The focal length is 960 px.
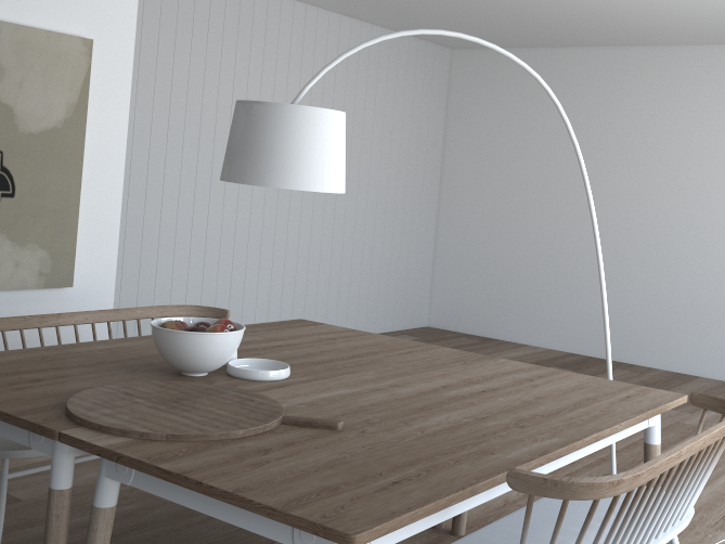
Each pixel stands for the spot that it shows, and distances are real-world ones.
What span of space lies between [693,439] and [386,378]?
3.69 feet

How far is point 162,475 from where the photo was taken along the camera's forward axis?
7.32 feet

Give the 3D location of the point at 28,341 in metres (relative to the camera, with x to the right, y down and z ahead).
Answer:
(-1.60, 0.33, 4.66)

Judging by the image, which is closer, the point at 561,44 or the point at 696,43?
the point at 696,43

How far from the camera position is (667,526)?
2934 mm

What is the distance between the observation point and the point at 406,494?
2177 millimetres

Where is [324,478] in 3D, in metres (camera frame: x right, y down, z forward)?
(-0.08, 0.47, 2.25)

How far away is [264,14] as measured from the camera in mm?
7364

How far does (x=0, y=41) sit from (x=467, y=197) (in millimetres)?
5929

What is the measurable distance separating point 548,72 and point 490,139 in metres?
0.87

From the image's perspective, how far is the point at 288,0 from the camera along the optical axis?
24.8 ft

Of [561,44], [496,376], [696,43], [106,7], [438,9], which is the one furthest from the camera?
[561,44]

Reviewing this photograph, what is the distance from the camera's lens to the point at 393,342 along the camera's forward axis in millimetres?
4167

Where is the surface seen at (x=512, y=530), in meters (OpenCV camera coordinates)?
(0.44, 0.75, 2.85)

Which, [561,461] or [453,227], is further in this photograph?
[453,227]

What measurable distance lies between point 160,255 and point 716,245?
4618mm

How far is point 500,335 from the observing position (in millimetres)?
9362

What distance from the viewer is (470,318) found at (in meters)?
9.55

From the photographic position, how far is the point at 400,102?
898 cm

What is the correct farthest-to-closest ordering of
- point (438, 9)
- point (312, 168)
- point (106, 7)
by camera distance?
1. point (438, 9)
2. point (106, 7)
3. point (312, 168)

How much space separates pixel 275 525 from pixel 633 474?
837mm

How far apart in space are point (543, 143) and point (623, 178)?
87cm

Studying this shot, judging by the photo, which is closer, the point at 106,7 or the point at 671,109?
the point at 106,7
